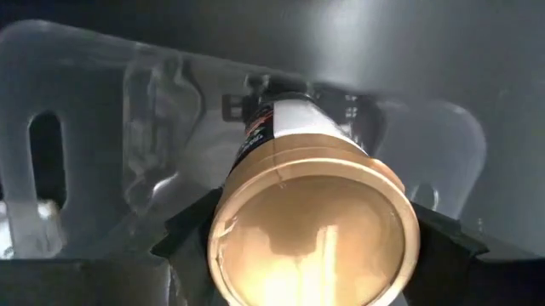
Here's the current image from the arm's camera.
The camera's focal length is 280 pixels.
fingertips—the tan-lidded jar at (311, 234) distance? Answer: About 0.029 m.
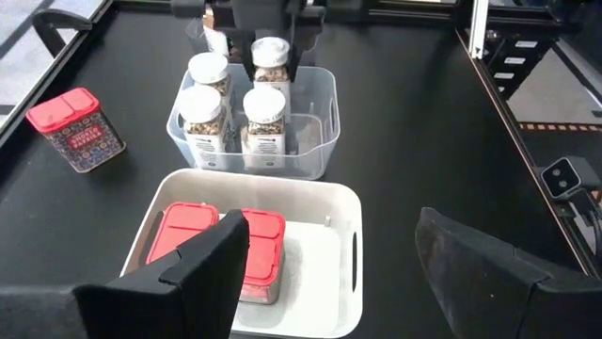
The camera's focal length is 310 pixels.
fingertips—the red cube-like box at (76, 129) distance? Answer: About 0.370 m.
